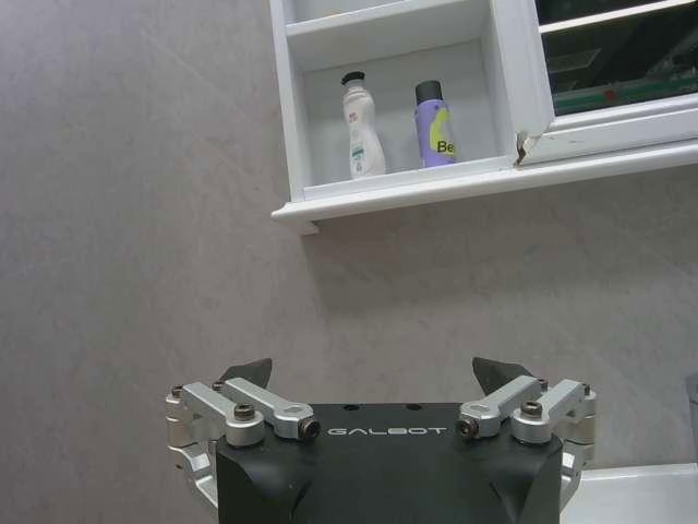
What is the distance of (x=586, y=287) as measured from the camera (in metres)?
0.565

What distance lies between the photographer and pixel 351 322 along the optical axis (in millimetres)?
609

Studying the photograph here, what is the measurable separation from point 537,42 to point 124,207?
0.618 meters

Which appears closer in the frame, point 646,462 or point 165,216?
point 646,462

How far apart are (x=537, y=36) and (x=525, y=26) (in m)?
0.018

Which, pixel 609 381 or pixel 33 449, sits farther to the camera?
pixel 33 449

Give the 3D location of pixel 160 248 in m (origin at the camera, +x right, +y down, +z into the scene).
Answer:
(-0.294, -0.030, 0.656)

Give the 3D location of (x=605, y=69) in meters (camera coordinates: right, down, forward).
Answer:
(0.311, -0.244, 0.521)

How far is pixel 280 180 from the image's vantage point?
63.6 cm

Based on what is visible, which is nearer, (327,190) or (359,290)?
(327,190)

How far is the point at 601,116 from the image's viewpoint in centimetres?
46.8

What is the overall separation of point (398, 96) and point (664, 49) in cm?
32.6

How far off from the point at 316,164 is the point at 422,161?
0.161m

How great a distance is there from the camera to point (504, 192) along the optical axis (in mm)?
586

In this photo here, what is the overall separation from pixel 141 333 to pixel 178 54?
440mm

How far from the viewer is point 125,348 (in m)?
0.656

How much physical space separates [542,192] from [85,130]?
27.79 inches

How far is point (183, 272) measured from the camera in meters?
0.649

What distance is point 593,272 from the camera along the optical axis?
1.851 ft

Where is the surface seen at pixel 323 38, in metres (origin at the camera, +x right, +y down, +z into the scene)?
(-0.037, -0.297, 0.552)

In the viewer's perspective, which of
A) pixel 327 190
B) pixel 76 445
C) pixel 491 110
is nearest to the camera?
pixel 327 190

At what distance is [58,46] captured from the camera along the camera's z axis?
2.284ft

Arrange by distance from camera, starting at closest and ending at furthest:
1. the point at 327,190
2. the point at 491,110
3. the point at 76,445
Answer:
1. the point at 327,190
2. the point at 491,110
3. the point at 76,445
